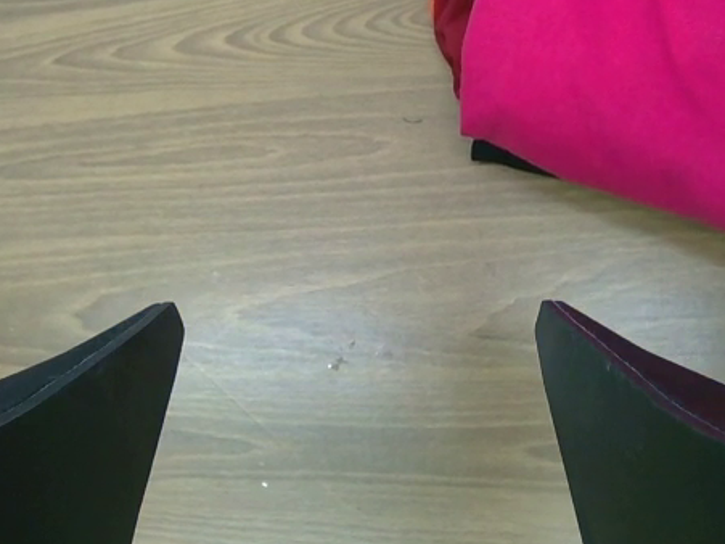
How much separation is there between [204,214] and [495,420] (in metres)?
0.203

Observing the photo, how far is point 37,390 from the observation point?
0.316 feet

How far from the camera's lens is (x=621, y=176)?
0.873 ft

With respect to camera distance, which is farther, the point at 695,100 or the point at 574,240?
the point at 574,240

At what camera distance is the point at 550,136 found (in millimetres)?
273

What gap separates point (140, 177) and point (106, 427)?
0.306m

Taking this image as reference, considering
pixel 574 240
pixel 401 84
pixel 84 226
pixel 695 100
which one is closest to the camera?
pixel 695 100

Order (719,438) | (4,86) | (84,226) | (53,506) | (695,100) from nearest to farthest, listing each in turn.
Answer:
1. (719,438)
2. (53,506)
3. (695,100)
4. (84,226)
5. (4,86)

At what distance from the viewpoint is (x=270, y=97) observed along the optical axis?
0.377 m

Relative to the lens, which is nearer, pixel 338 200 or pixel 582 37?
pixel 582 37

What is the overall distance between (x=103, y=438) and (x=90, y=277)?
0.306 metres

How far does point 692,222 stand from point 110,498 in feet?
0.965

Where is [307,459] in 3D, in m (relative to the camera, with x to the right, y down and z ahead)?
(-0.029, 0.100, 0.345)

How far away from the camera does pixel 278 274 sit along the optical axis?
36.2 cm

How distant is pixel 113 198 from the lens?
0.396m

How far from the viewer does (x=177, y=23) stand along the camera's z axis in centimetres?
40.1

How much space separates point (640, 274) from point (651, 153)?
8.2cm

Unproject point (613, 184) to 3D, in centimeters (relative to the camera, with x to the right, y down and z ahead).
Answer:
(11.0, -3.9, 27.3)

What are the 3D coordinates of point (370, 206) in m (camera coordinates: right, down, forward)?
(0.005, -0.037, 0.353)

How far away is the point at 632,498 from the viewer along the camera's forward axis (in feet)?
0.314

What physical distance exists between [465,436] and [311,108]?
0.667ft

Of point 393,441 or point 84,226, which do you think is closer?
point 393,441

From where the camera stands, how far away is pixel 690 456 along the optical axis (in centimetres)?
7.7
